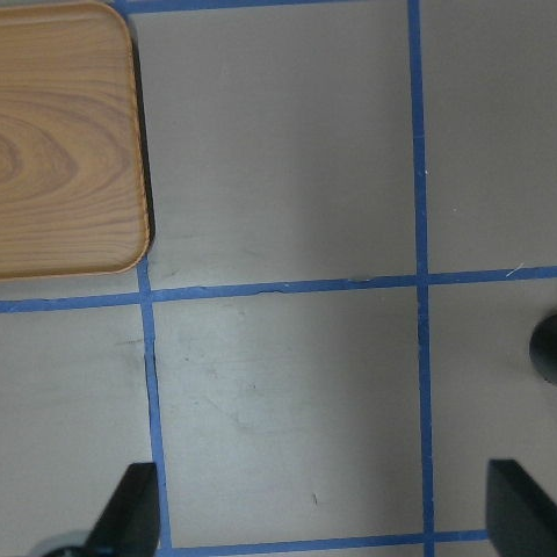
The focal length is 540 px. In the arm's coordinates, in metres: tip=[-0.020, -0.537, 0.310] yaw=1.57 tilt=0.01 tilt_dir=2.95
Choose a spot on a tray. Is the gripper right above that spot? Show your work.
Tray: at (24, 179)
Going straight down, the gripper lands at: (291, 312)
Offset right in the image: about -0.223 m
Offset up in the image: about 0.118 m
Image right, in the arm's axes = (cos(yaw), sin(yaw)) = (cos(1.57), sin(1.57)) = (0.001, 1.000)
Image up, in the arm's axes = (-sin(yaw), cos(yaw)) = (-1.000, 0.001)
Move = offset right * image right + offset up * image up = -0.223 * (0.001, 1.000) + 0.118 * (-1.000, 0.001) = (-0.118, -0.223) m
Target = tip + move = (-0.020, -0.537) + (-0.118, -0.223) = (-0.138, -0.760) m
Length of the move = sqrt((-0.118)^2 + (-0.223)^2) = 0.252 m
Lined up (within 0.02 m)? 0.252 >= 0.02, so no
